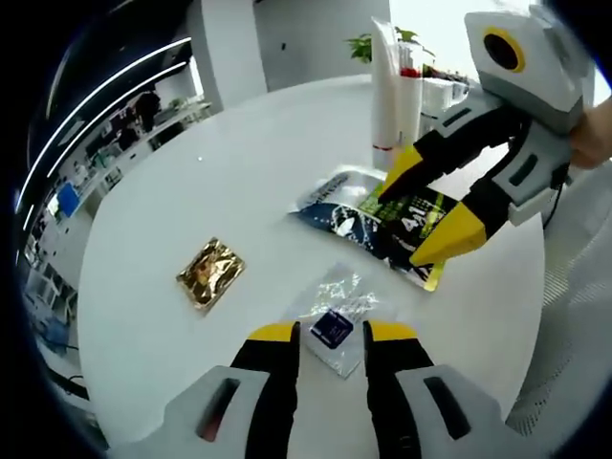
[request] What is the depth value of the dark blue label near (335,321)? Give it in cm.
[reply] 13.0
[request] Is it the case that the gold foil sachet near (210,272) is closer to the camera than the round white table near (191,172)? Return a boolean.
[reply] true
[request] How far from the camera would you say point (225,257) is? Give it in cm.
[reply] 17.6
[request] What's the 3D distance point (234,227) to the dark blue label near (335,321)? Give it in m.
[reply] 0.144
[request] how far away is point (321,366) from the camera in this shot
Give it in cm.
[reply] 11.1
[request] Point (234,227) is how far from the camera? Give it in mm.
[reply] 202
